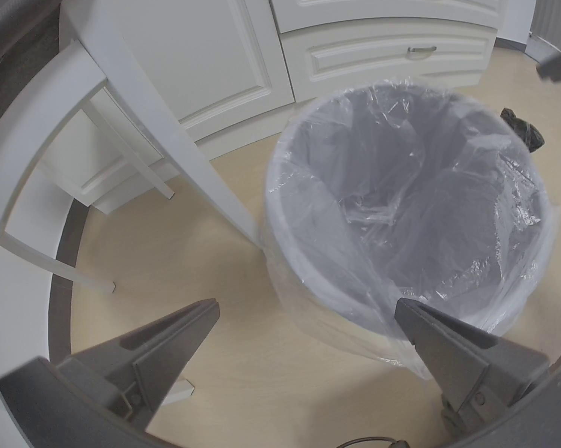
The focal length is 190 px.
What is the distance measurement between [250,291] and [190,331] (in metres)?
0.293

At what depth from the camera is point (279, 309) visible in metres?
0.328

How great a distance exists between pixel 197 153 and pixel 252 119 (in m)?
0.373

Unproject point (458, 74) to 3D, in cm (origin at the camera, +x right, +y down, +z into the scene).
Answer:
(61.6, -52.4, 39.0)

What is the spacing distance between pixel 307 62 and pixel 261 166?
28.3 centimetres

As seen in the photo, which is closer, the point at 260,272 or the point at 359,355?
the point at 359,355

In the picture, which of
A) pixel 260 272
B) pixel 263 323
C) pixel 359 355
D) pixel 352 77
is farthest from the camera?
pixel 352 77

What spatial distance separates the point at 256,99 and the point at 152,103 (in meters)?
0.376

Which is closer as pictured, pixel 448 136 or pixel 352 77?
pixel 448 136

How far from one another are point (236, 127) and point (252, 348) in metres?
0.515

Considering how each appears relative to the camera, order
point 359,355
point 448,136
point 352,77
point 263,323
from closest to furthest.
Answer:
point 448,136, point 359,355, point 263,323, point 352,77

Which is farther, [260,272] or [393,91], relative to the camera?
[260,272]

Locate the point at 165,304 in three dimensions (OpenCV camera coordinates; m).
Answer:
(-0.260, 0.182, 0.394)

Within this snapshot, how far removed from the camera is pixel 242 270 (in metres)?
0.379

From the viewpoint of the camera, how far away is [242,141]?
0.538 m

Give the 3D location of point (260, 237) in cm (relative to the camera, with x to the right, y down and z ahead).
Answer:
(-3.5, 2.3, 33.4)

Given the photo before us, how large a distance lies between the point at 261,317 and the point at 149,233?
1.338 feet

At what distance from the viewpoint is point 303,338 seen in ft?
0.973

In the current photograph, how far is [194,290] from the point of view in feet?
1.283

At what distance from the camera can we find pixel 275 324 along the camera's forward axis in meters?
0.319

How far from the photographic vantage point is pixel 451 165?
167 millimetres

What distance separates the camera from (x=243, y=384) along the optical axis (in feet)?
0.939

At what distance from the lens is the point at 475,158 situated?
0.136 metres
